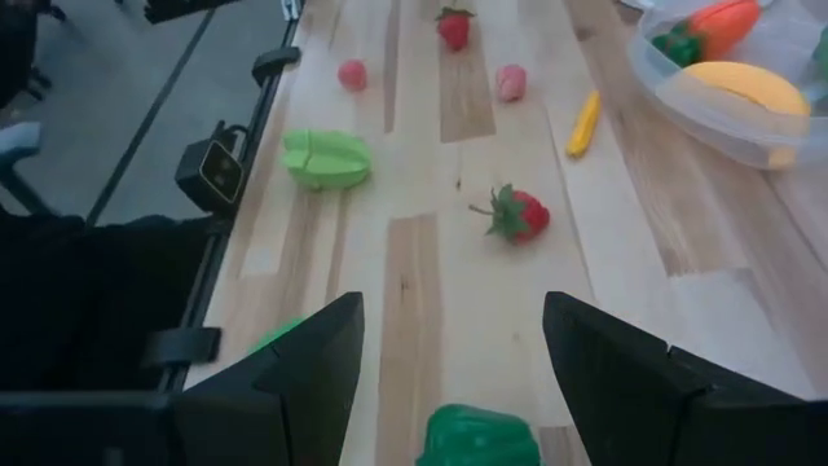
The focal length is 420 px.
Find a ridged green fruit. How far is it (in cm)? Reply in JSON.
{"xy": [326, 158], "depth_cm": 33.5}
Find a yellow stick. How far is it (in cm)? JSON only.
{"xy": [584, 123], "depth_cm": 32.0}
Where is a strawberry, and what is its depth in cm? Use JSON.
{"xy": [515, 214], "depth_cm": 26.6}
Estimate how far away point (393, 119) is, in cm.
39.0
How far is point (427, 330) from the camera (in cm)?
26.6
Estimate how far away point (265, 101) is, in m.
0.461
